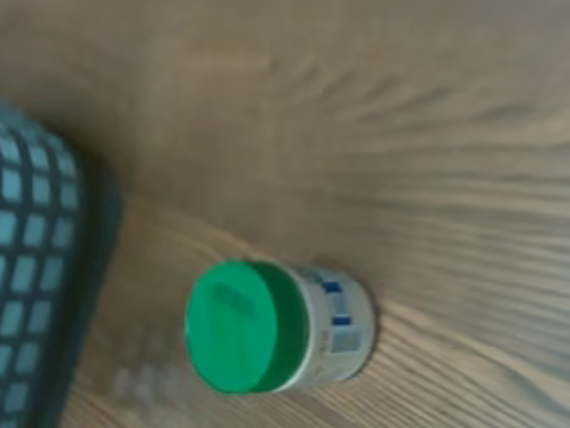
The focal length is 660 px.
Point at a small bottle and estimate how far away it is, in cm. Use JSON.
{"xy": [278, 327], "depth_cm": 30.3}
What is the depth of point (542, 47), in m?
0.318
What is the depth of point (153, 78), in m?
0.516
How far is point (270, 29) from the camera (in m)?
0.437
